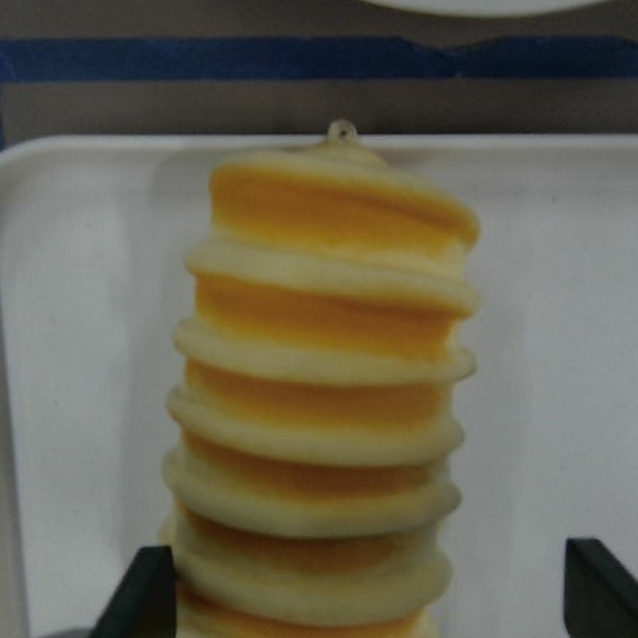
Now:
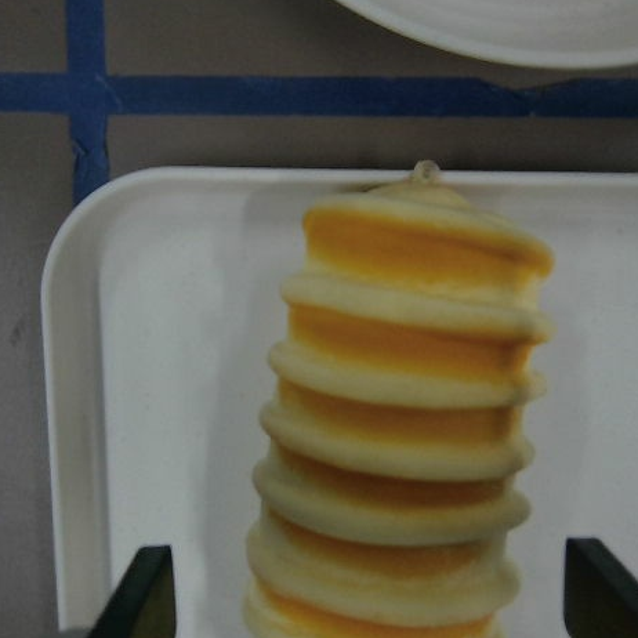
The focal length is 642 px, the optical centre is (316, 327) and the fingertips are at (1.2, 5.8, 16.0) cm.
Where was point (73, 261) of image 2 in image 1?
out of view
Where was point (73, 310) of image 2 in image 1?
out of view
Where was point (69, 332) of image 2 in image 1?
out of view
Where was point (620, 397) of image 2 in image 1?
[558, 376]
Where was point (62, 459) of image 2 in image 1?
out of view
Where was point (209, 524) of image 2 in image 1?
[126, 524]
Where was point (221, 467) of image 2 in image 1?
[135, 462]
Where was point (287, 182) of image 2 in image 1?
[197, 150]
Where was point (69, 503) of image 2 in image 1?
out of view
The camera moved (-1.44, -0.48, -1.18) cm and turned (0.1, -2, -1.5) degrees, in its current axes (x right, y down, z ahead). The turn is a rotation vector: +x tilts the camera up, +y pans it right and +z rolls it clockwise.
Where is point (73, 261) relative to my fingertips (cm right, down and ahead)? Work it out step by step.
Same point in image 1: out of view, so can't triangulate
Depth by eye ≈ 16.6 cm
Right of the camera = (x - centre x) · depth / focal length = (73 - 316) · 16.6 / 642 = -6.3 cm
Down from the camera = (y - centre y) · depth / focal length = (261 - 327) · 16.6 / 642 = -1.7 cm
Offset = (right, down, depth) - fingertips = (-6.3, -1.7, 16.6) - (1.2, 5.8, 16.0) = (-7.5, -7.5, 0.6) cm
Between the fingers? no
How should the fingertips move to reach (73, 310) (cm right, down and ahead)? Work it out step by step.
Same point in image 1: out of view, so can't triangulate
Depth by eye ≈ 16.9 cm
Right of the camera = (x - centre x) · depth / focal length = (73 - 316) · 16.9 / 642 = -6.4 cm
Down from the camera = (y - centre y) · depth / focal length = (310 - 327) · 16.9 / 642 = -0.4 cm
Offset = (right, down, depth) - fingertips = (-6.4, -0.4, 16.9) - (1.2, 5.8, 16.0) = (-7.6, -6.2, 0.9) cm
Between the fingers? no
